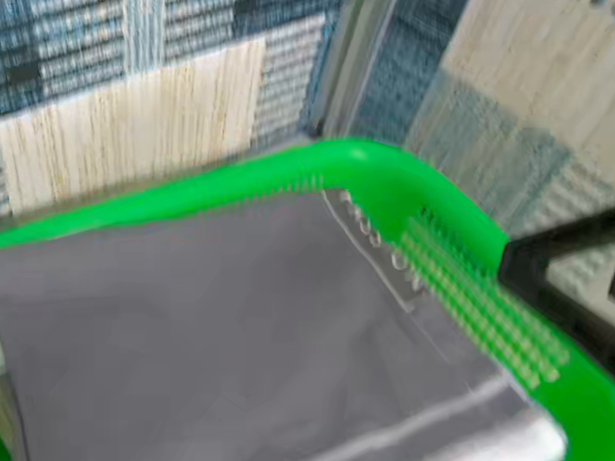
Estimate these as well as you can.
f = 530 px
How far back from the lens is the point at <127, 371>? Report lengths in inches. A rough figure will do.
10 inches.
What distance separates the point at <43, 445> from the camera? Report lengths in inches. A rough figure will do.
8 inches or so.
Which is nearer in depth, the point at <490, 398> or the point at <481, 75>?
The point at <490, 398> is the nearer one.
Straight-line distance, the point at <578, 37> to the point at <426, 153>? Report lengths in inches. A rough figure will do.
6 inches
Which of the two, the point at <578, 37> or the point at <142, 425>, is further from the camera?
The point at <578, 37> is farther.
